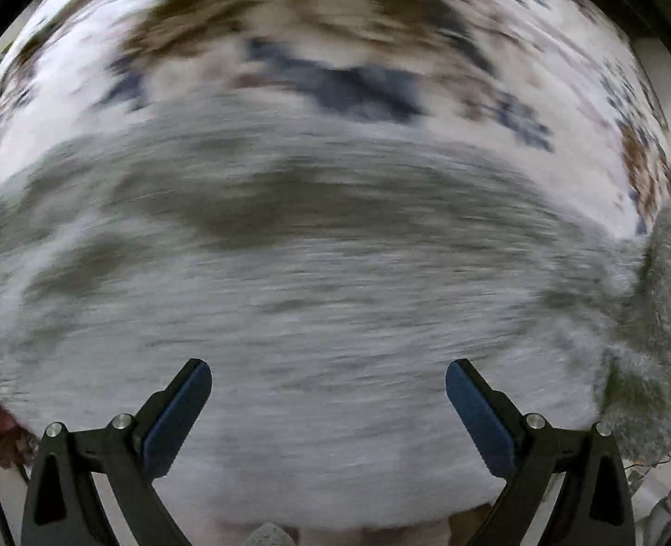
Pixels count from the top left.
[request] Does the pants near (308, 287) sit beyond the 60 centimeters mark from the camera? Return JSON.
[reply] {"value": false}
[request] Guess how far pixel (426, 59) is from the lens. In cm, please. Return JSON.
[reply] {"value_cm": 29.3}
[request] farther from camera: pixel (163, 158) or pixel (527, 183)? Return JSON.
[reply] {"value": "pixel (527, 183)"}
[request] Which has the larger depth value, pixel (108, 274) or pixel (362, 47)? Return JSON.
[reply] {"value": "pixel (362, 47)"}
